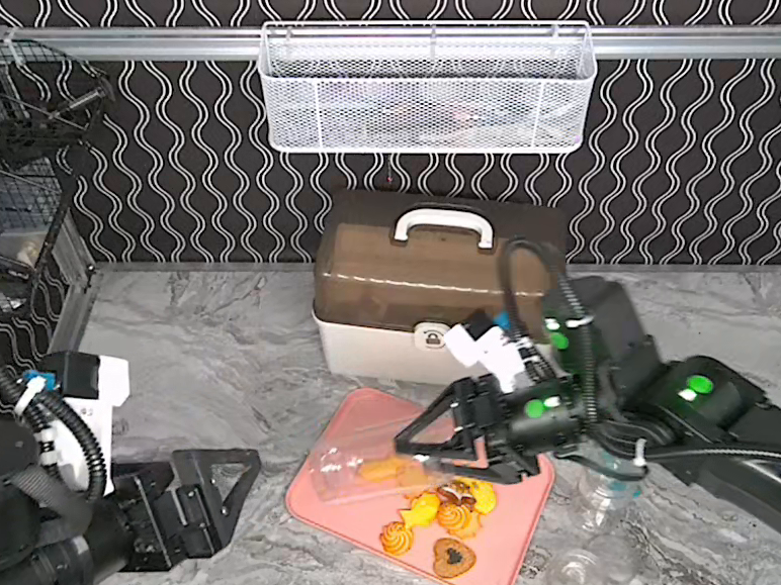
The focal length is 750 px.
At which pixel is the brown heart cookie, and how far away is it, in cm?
(449, 557), 90.9 cm
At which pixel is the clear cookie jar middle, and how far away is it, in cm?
(574, 584), 89.8 cm
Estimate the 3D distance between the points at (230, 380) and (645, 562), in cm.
61.3
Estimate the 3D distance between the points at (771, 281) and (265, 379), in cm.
82.4
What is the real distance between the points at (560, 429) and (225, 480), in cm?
54.2
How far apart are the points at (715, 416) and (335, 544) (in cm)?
54.9
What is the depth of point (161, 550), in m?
0.458
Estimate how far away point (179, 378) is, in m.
1.095
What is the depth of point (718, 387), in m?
0.531
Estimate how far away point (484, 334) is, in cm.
66.5
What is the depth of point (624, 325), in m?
0.561
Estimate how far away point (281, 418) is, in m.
1.049
